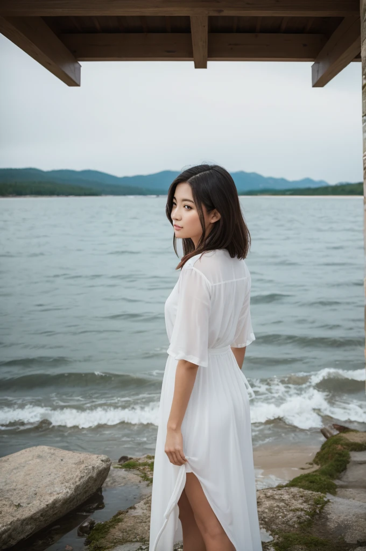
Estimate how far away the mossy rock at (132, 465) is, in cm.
410.2
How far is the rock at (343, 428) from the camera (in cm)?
487.1
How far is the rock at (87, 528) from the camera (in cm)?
300.0
